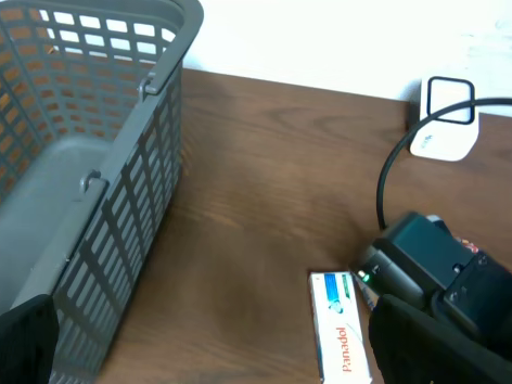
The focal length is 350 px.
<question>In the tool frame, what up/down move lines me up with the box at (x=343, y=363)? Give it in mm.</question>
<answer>down 273 millimetres</answer>
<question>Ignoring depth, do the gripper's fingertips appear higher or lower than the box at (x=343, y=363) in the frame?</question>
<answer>higher</answer>
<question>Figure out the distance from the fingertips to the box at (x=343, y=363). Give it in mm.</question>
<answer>365 millimetres</answer>
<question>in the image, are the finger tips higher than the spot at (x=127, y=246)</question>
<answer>no</answer>
